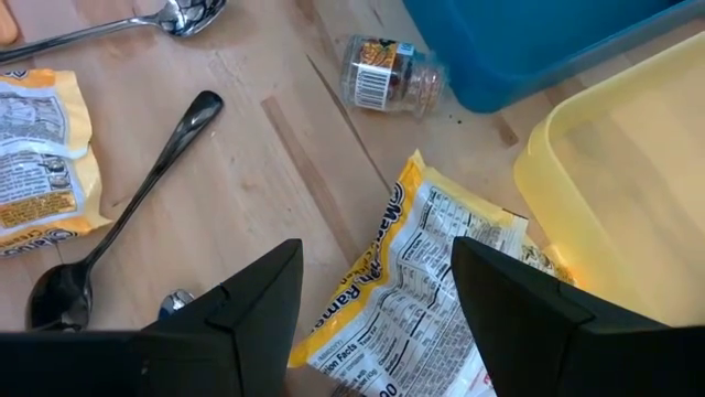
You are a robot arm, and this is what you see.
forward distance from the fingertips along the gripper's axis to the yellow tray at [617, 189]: 10.8 cm
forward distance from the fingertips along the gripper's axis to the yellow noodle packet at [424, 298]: 4.2 cm
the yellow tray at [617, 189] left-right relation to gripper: Right
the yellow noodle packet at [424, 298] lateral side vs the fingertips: Right
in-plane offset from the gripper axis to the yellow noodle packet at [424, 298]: 2.3 cm right, 4.5 cm down
